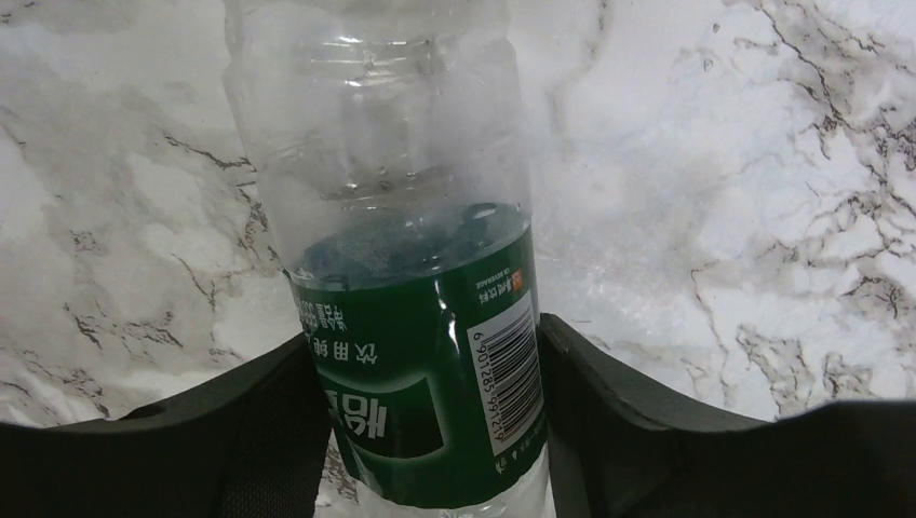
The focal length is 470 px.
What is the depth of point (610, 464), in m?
0.079
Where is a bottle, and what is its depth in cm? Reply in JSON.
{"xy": [373, 94], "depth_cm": 13.9}
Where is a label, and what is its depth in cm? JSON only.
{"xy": [425, 344], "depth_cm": 9.7}
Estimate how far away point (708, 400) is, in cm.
18.2
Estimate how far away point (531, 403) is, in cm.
11.4
